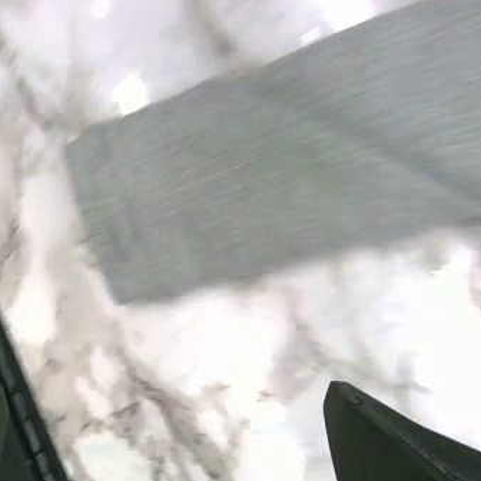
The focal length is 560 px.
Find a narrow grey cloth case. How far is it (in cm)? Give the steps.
Position in the image: (475, 100)
Edge pixels: (343, 33), (394, 238)
Size in pixels = √((394 − 343)² + (238 − 33)²) = 211 px
Physical size ≈ 8.8 cm
Depth = focal length × physical size ÷ size in pixels = 560 × 8.8 ÷ 211 = 23.4 cm
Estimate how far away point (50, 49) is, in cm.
28.6
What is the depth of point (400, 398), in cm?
26.8
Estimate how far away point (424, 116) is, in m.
0.218
